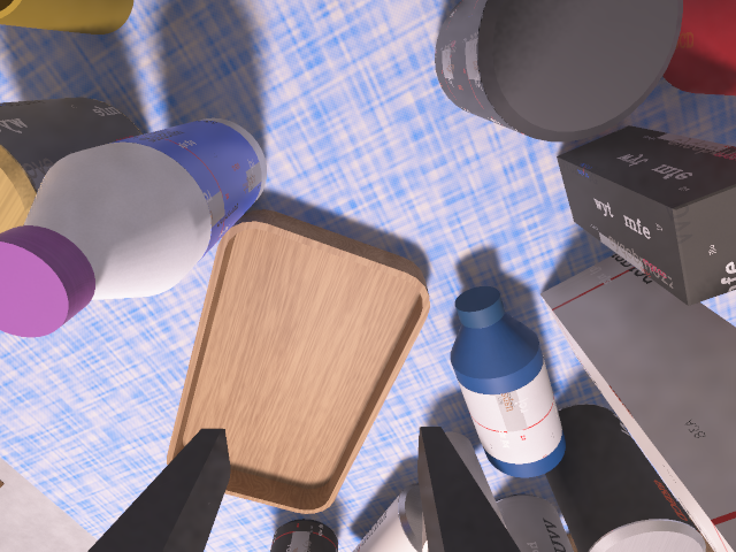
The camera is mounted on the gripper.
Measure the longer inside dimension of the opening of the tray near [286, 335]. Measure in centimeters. 24
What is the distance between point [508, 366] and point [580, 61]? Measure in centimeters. 18
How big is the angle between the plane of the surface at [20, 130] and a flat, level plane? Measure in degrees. 90
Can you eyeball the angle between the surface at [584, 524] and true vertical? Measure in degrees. 0
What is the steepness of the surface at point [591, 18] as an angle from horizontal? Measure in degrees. 0
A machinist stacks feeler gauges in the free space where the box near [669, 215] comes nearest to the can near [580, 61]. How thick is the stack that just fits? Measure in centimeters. 4
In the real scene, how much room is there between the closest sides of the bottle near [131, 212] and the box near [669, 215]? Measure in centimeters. 19
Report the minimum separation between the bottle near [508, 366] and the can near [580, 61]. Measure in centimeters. 11
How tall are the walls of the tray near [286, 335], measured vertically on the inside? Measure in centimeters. 2
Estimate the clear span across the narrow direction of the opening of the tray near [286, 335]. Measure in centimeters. 14
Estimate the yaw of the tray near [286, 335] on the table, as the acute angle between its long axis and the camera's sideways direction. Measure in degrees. 69
